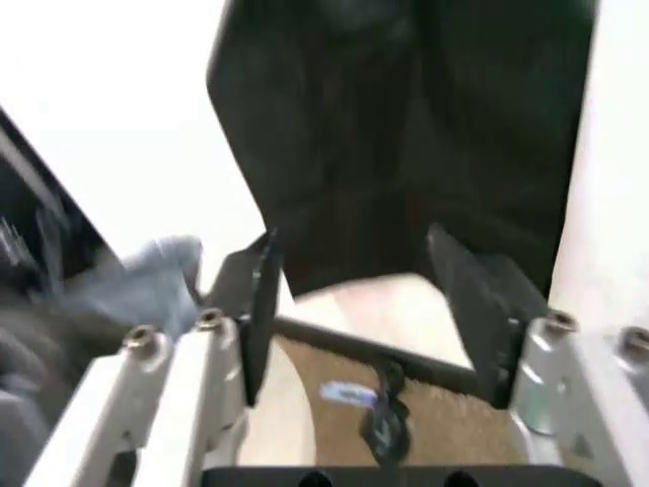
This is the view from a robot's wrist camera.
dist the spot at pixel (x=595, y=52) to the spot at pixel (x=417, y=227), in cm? ~16.9cm.
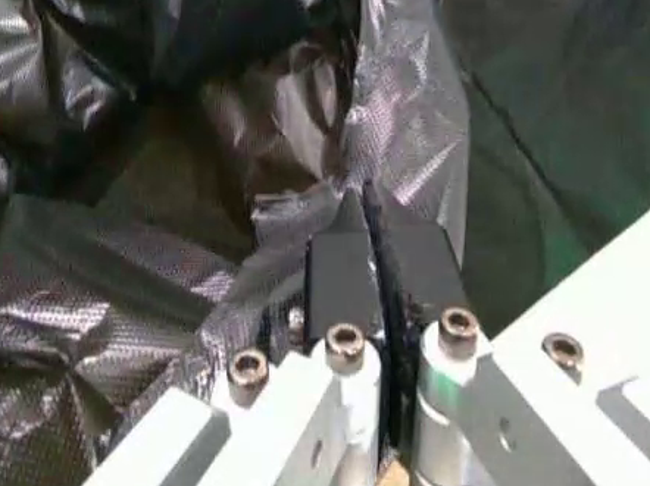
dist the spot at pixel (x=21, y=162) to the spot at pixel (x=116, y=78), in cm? ~5.0cm.
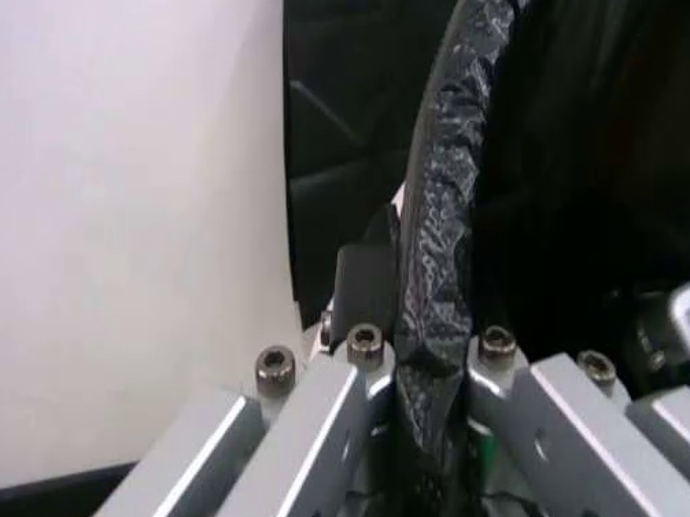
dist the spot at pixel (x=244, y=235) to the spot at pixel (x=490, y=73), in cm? ~37.0cm.
